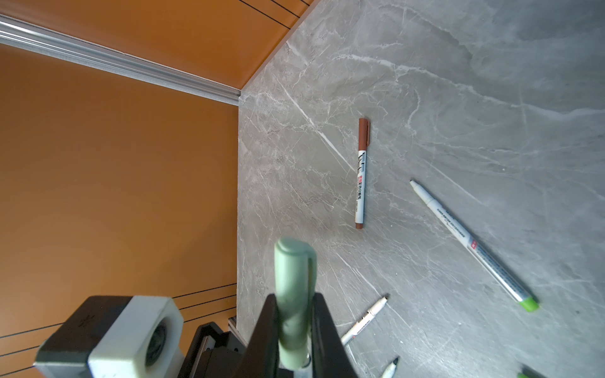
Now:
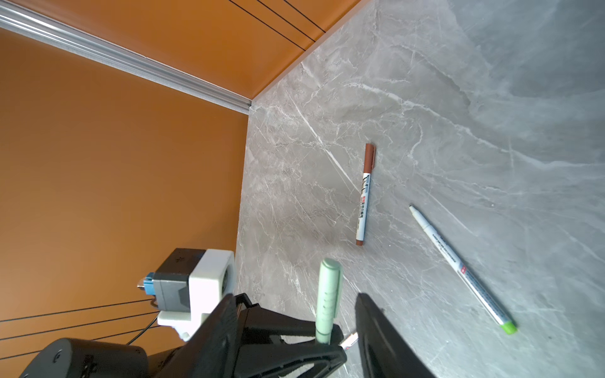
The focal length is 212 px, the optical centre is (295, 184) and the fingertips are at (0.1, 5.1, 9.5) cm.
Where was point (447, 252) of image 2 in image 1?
[455, 226]
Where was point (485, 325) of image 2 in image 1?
[501, 303]
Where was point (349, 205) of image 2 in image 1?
[346, 187]
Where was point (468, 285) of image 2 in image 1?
[480, 260]
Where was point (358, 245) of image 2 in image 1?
[357, 228]
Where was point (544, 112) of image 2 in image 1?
[560, 54]
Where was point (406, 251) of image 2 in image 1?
[410, 230]
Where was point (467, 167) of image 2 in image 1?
[472, 130]
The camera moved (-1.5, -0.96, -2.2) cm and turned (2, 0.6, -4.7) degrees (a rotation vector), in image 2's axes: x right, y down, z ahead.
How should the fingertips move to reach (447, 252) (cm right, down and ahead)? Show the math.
In image 1: (455, 226)
Lens distortion: small
Without the rotation = (455, 226) rotated by (-2, -0.6, 4.7) degrees = (449, 246)
Disparity in y = 246 − 252 = -6 px, too small to triangulate
Depth ≈ 22.0 cm
Right of the camera ≈ 15.9 cm
Down from the camera ≈ 6.6 cm
From the fingertips = (right, down, depth) − fingertips = (15.9, 6.6, 22.0) − (0.1, 5.1, 9.5) = (15.8, 1.5, 12.5) cm
Would the fingertips close on that exact spot? no
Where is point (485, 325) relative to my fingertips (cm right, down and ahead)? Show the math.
In image 1: (501, 303)
Lens distortion: small
Without the rotation = (501, 303) rotated by (-2, -0.6, 4.7) degrees = (490, 328)
Disparity in x = 490 − 485 = 5 px, too small to triangulate
Depth ≈ 19.7 cm
Right of the camera ≈ 17.7 cm
Down from the camera ≈ 12.3 cm
From the fingertips = (right, down, depth) − fingertips = (17.7, 12.3, 19.7) − (0.1, 5.1, 9.5) = (17.6, 7.2, 10.2) cm
Would the fingertips close on that exact spot? no
